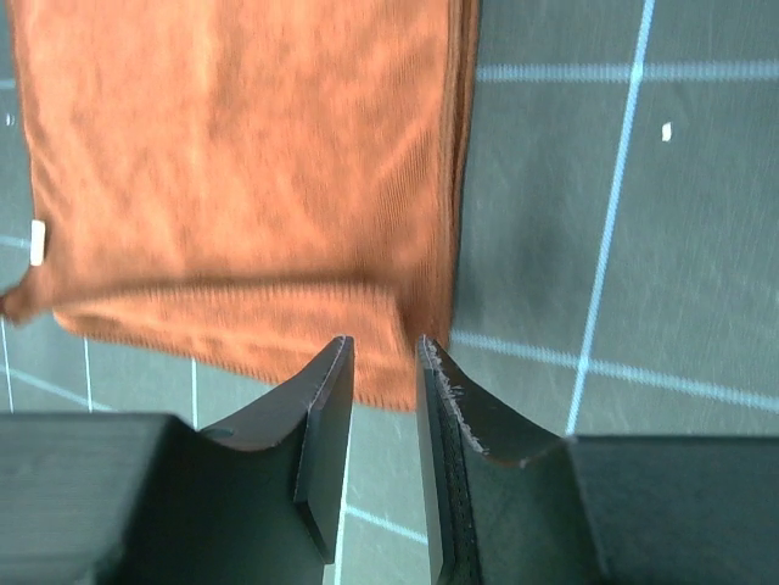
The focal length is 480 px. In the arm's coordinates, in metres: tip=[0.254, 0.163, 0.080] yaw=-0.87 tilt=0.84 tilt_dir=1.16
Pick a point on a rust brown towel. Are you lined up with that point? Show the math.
Rust brown towel: at (247, 161)
Going straight down, the gripper lands at: (452, 313)
Error right in the image ≈ -0.106 m
Error up in the image ≈ 0.070 m
Image right, in the arm's axes = (cos(yaw), sin(yaw)) = (cos(-0.87), sin(-0.87)) = (0.645, -0.764)
Image up, in the arm's axes = (-sin(yaw), cos(yaw)) = (0.764, 0.645)
Move = error right × image right + error up × image up = -0.106 × (0.645, -0.764) + 0.070 × (0.764, 0.645) = (-0.015, 0.126) m
Target = tip + move = (0.254, 0.163) + (-0.015, 0.126) = (0.239, 0.289) m
Distance to move = √((-0.015)² + 0.126²) = 0.127 m
Lined up (within 0.02 m)? 0.127 ≥ 0.02, so no
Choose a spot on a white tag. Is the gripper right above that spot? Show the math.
White tag: at (39, 228)
Going straight down, the gripper lands at: (452, 313)
Error right in the image ≈ -0.284 m
Error up in the image ≈ 0.036 m
Image right, in the arm's axes = (cos(yaw), sin(yaw)) = (cos(-0.87), sin(-0.87)) = (0.645, -0.764)
Image up, in the arm's axes = (-sin(yaw), cos(yaw)) = (0.764, 0.645)
Move = error right × image right + error up × image up = -0.284 × (0.645, -0.764) + 0.036 × (0.764, 0.645) = (-0.156, 0.240) m
Target = tip + move = (0.254, 0.163) + (-0.156, 0.240) = (0.098, 0.403) m
Distance to move = √((-0.156)² + 0.240²) = 0.286 m
Lined up (within 0.02 m)? 0.286 ≥ 0.02, so no
